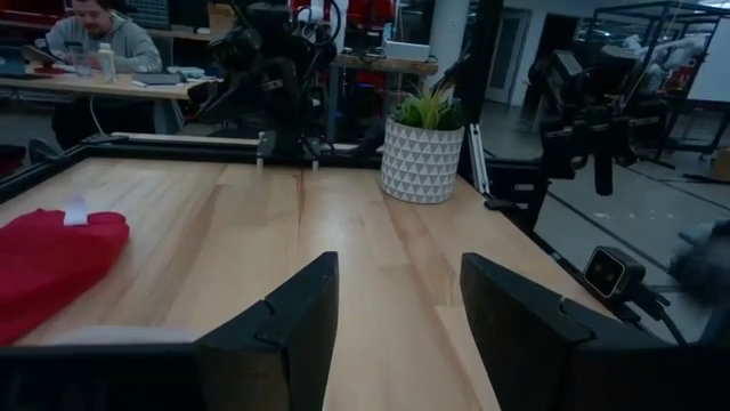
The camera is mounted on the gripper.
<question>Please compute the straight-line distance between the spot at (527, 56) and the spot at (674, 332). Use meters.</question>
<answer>5.294 m</answer>
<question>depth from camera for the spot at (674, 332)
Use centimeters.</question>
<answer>35.0 cm</answer>
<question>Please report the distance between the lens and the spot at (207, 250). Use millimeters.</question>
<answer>431 mm</answer>
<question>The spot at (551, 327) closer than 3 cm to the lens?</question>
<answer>No</answer>
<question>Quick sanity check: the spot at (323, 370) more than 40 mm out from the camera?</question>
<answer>Yes</answer>
